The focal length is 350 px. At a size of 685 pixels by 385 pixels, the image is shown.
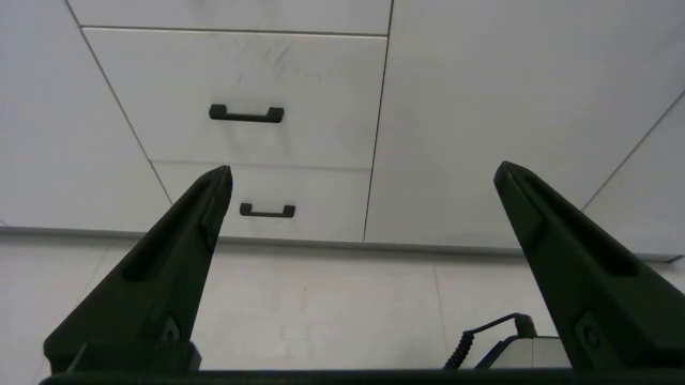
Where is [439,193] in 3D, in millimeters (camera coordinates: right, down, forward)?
(170, -6, 606)

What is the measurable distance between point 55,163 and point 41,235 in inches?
13.62

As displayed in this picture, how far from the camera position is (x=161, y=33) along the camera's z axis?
0.430 m

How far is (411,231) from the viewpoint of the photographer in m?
0.689

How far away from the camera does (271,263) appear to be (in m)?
0.800

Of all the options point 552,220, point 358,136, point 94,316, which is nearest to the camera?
point 94,316

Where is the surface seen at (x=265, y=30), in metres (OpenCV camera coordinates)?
(-0.089, -0.198, 0.417)

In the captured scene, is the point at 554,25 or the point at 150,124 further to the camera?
the point at 150,124

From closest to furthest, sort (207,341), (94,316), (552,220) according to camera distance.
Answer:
(94,316)
(552,220)
(207,341)

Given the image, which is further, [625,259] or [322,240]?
[322,240]

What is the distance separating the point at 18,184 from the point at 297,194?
21.03 inches

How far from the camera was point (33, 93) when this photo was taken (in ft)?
1.676

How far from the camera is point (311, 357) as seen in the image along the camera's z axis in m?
0.674

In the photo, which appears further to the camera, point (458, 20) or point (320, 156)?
point (320, 156)

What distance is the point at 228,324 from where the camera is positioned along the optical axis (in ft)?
2.325

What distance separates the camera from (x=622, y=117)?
484 millimetres

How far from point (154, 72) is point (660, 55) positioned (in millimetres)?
639

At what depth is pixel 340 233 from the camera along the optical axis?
2.309ft

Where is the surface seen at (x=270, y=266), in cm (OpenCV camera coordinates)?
(-16.0, 16.0, 79.6)

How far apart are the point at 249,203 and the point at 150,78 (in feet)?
0.865

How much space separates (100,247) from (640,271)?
0.981m

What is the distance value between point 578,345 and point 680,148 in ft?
2.078

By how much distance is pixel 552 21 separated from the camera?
0.394 meters
